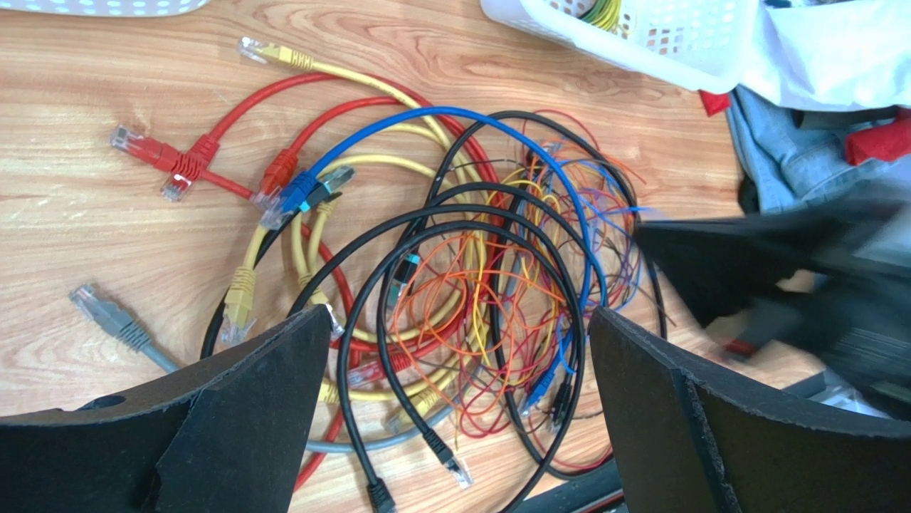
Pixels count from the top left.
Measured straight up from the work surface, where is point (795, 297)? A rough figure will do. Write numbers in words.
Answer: twenty-one centimetres
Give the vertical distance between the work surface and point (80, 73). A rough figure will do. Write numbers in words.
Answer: zero centimetres
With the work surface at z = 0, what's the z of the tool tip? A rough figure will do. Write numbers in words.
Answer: eighteen centimetres
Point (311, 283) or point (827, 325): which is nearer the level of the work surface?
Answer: point (311, 283)
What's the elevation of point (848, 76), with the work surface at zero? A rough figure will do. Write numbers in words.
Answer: twelve centimetres
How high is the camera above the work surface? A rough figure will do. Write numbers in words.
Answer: thirty-one centimetres
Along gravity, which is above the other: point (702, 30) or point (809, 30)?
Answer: point (809, 30)
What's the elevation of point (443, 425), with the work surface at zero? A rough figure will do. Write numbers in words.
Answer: zero centimetres
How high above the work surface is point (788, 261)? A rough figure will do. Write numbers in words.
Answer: twenty centimetres
